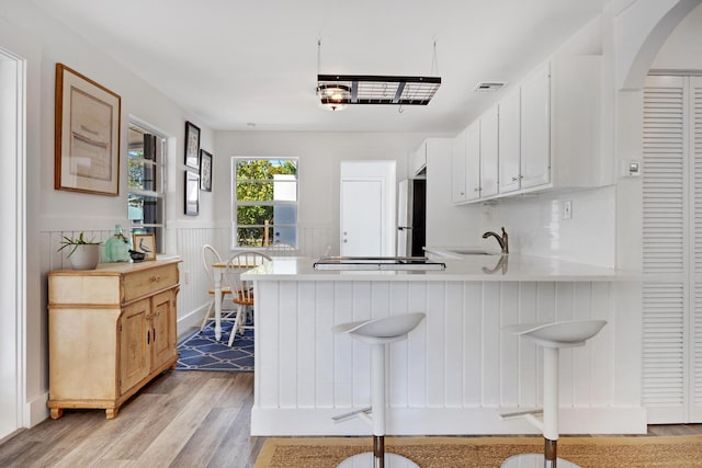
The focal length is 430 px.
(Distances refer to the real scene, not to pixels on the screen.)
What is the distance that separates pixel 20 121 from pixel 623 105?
3250 millimetres

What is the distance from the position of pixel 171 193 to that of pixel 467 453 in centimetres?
363

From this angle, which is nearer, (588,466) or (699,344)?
(588,466)

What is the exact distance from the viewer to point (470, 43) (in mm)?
2951

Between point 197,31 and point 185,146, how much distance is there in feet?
6.83

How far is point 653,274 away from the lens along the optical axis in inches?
94.0

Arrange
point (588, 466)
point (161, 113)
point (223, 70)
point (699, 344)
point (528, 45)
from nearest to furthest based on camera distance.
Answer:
point (588, 466) < point (699, 344) < point (528, 45) < point (223, 70) < point (161, 113)

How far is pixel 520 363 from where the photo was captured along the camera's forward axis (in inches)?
92.9

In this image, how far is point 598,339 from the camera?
2359 mm

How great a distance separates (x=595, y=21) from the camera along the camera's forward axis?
2580mm

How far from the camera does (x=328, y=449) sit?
216cm

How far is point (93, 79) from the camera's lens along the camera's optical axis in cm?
305

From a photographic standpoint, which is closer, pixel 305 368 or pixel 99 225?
pixel 305 368

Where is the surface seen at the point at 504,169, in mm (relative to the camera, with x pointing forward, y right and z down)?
(3006, 1066, -451)

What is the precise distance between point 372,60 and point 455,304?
1978 mm

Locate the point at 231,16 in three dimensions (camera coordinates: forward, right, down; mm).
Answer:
(2596, -716, -1306)

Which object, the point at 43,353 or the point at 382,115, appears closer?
the point at 43,353

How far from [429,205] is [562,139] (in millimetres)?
2275

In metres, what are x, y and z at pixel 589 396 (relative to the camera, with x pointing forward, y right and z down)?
(2.37, 1.31, 0.89)

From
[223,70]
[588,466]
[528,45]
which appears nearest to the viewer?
[588,466]

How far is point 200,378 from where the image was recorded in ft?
10.6

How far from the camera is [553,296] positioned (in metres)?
2.34

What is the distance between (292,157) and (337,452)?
4234 mm
